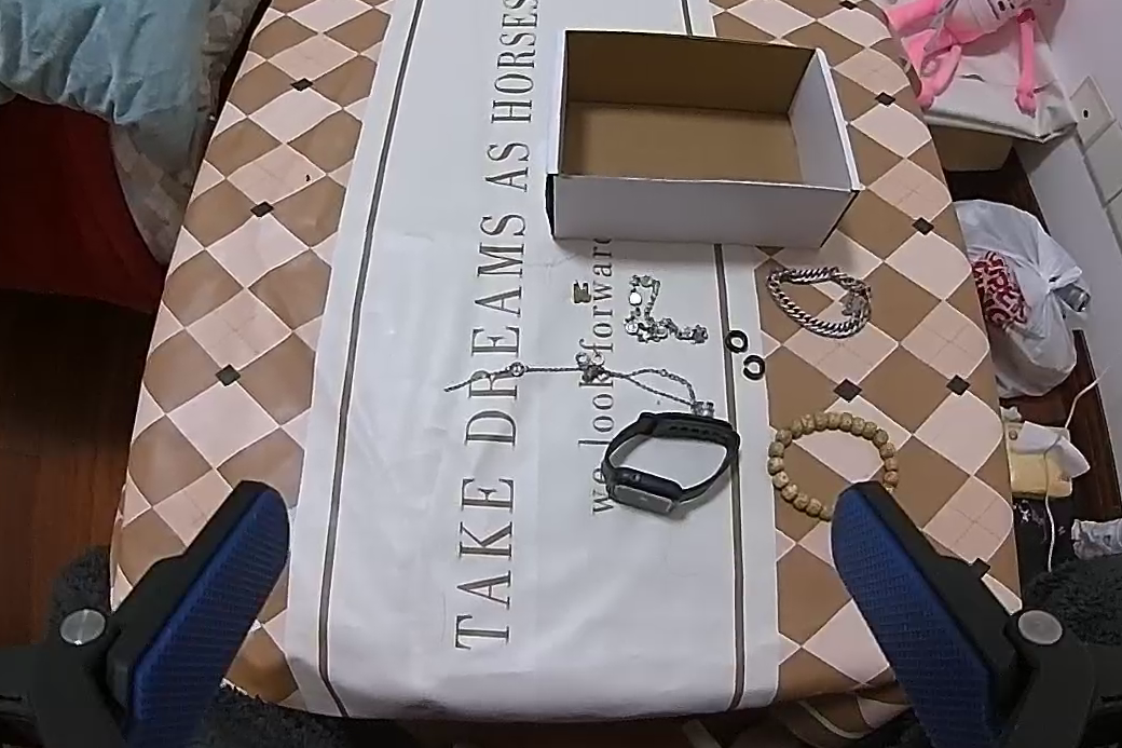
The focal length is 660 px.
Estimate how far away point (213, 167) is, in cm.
44.8
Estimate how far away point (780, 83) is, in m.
0.435
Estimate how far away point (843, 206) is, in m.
0.366
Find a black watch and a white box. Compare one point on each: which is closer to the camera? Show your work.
Black watch: pixel (648, 492), depth ~ 32.2 cm
White box: pixel (679, 136), depth ~ 45.4 cm
Comparison: 32.2 < 45.4
Closer to the camera: black watch
